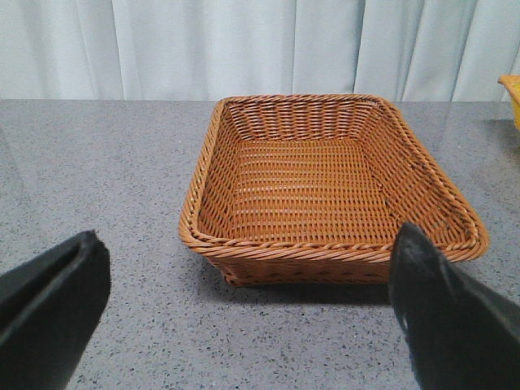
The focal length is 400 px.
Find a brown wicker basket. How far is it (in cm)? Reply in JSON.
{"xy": [307, 182], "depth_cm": 47.7}
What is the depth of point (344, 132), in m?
0.58
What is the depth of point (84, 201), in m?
0.46
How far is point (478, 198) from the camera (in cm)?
46.6
